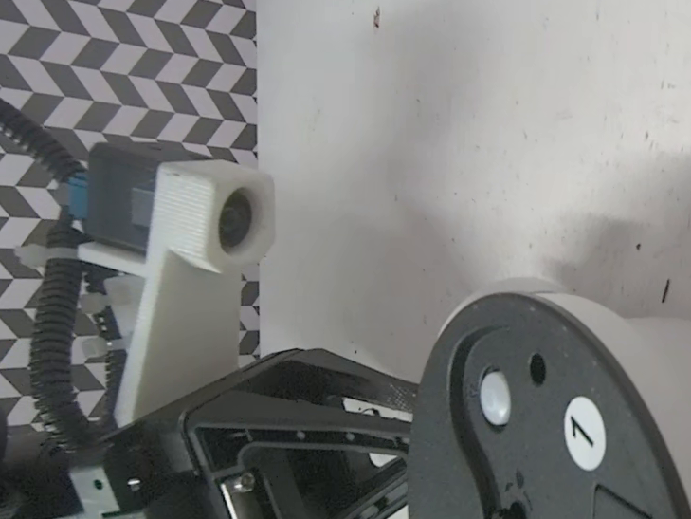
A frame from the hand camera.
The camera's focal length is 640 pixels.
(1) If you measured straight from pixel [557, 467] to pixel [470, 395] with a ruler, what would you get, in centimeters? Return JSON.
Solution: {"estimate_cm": 3}
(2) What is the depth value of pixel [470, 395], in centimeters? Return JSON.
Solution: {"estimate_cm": 13}
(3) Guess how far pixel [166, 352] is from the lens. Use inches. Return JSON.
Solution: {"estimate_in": 9}
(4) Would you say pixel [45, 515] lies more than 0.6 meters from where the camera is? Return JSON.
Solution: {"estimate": false}
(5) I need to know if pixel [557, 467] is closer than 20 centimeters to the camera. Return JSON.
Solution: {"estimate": true}
